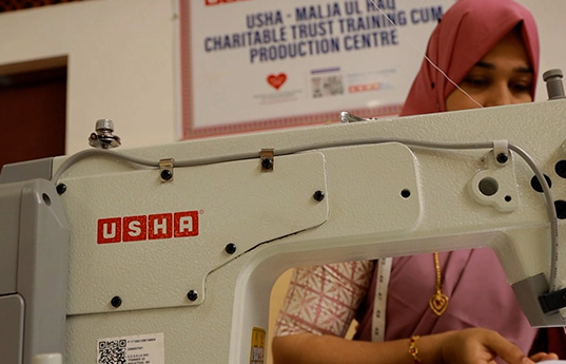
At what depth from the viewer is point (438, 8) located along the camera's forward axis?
2.15 m

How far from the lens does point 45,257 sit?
2.30ft

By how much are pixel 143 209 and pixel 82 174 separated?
108mm

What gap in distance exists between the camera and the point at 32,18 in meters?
2.56

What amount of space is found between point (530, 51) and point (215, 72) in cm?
134

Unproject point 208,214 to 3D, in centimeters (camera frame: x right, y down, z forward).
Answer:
(-9, 4, 73)

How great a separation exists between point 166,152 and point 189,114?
1.51m

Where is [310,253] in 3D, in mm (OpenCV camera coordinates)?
(34, 89, 730)

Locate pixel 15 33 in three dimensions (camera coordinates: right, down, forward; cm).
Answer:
(-114, -63, 255)

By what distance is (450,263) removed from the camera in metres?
1.18

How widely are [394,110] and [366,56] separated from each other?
0.77ft

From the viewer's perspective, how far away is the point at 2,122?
2.63 meters

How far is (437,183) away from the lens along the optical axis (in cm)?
70

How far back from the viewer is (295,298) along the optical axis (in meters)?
1.17

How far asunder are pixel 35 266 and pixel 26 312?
2.0 inches

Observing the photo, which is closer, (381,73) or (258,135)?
(258,135)

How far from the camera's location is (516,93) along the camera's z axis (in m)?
1.20

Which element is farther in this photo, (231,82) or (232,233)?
(231,82)

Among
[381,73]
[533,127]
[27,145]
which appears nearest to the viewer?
[533,127]

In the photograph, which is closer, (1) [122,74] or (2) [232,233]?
(2) [232,233]

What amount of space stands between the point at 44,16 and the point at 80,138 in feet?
2.04

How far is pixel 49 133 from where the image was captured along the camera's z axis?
8.35ft

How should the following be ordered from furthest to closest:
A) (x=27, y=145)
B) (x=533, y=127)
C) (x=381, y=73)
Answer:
1. (x=27, y=145)
2. (x=381, y=73)
3. (x=533, y=127)
